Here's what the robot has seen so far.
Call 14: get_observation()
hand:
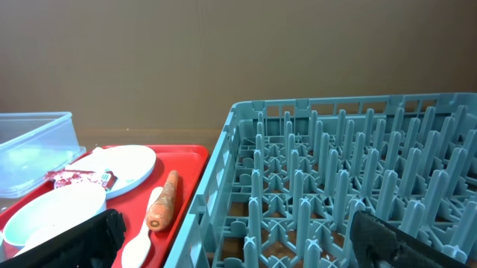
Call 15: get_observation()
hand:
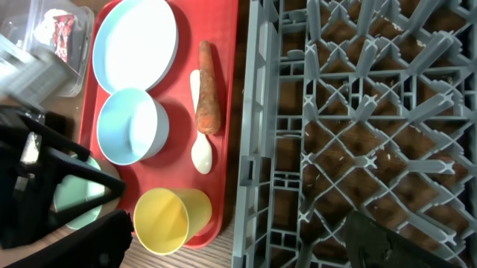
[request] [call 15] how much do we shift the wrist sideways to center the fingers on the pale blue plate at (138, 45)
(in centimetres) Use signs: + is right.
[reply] -18
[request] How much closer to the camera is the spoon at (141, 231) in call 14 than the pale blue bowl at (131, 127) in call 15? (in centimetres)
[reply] 7
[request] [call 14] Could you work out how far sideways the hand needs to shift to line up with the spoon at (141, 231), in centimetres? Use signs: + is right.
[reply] -13
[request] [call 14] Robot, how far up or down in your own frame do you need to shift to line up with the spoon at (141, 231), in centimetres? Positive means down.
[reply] 19
